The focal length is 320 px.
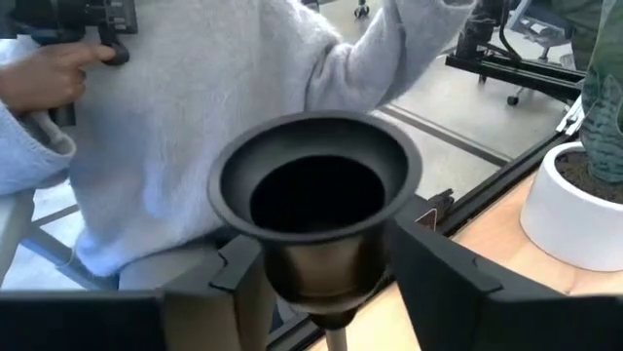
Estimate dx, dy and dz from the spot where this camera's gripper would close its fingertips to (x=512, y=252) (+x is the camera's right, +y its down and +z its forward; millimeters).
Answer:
(182, 56, 190)

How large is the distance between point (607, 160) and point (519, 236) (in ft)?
0.329

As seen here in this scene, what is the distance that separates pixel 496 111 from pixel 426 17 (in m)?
1.882

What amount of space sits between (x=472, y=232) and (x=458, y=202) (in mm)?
40

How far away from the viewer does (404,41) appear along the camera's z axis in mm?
484

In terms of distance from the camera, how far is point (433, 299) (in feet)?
0.247

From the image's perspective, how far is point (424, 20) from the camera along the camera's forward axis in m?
0.451

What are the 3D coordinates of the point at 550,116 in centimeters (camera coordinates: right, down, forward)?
(146.1, -34.4, 190.3)

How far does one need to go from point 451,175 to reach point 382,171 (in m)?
1.636

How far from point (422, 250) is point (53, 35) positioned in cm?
42.1

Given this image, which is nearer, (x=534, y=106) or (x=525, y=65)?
(x=525, y=65)

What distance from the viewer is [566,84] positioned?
53.1 cm

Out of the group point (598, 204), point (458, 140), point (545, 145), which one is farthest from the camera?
point (458, 140)

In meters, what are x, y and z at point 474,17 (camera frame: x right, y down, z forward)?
(0.299, -0.283, 0.569)

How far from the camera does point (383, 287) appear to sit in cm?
28.4

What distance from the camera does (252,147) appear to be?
0.277ft

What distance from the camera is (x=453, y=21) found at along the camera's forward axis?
0.447 meters

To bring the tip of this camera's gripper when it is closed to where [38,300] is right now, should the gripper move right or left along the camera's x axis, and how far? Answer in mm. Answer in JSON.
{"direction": "left", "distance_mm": 40}

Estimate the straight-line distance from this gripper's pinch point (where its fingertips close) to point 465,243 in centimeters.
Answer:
25.4

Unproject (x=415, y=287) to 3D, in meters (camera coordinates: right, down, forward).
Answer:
(0.028, 0.031, 0.085)

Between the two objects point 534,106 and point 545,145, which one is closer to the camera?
point 545,145

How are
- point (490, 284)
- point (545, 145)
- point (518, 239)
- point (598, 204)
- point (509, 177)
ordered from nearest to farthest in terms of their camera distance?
point (490, 284) → point (598, 204) → point (518, 239) → point (509, 177) → point (545, 145)

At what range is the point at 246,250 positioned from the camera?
0.248ft

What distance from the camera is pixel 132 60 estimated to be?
0.374 metres

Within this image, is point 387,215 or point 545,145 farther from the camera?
point 545,145

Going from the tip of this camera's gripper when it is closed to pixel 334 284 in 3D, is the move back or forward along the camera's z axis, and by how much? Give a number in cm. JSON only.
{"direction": "back", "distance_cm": 3.5}

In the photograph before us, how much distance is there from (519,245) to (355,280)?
0.301m
